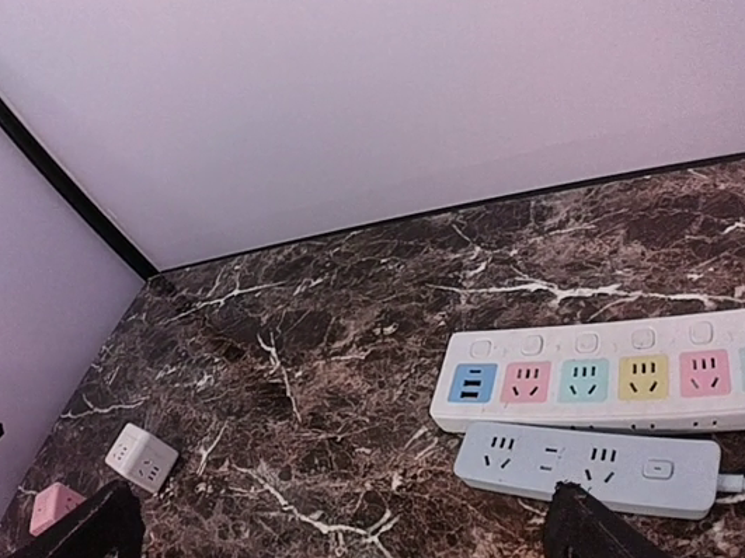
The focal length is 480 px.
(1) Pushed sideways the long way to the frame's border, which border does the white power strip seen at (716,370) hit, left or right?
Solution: Left
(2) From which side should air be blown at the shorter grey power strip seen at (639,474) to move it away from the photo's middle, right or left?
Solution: Left
